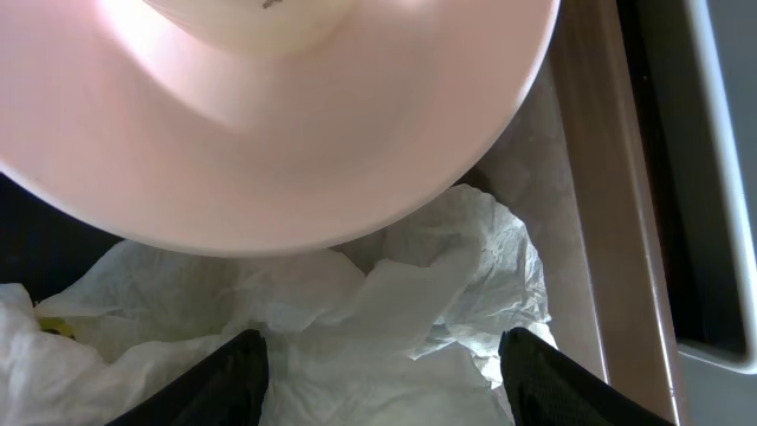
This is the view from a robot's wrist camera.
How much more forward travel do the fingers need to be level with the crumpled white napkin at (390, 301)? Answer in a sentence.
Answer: Only counting the approach direction, the crumpled white napkin at (390, 301) is forward of the fingertip plane by 9 mm.
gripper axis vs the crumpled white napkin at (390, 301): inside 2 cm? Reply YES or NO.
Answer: YES
